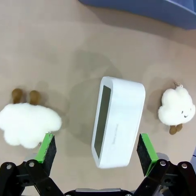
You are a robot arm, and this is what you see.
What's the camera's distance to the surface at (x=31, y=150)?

Approx. 9.6 inches.

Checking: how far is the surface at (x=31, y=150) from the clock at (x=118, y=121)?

Approx. 6.8 inches.

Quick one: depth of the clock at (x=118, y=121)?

Approx. 7.5 inches.

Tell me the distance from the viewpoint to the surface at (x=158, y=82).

Approx. 10.6 inches.

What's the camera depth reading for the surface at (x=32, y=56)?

Approx. 8.3 inches.

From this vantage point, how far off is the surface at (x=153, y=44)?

Approx. 9.9 inches.

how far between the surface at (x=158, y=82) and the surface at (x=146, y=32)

Approx. 3.9 inches.

